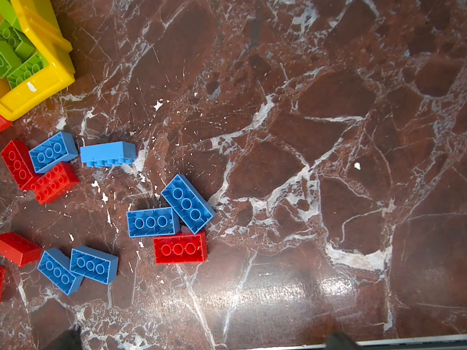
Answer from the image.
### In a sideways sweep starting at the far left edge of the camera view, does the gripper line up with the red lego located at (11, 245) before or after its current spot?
before

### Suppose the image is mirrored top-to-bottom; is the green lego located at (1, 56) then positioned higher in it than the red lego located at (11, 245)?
no

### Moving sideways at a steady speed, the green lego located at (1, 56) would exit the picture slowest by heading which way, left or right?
right

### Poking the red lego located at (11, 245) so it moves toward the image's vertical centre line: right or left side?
left

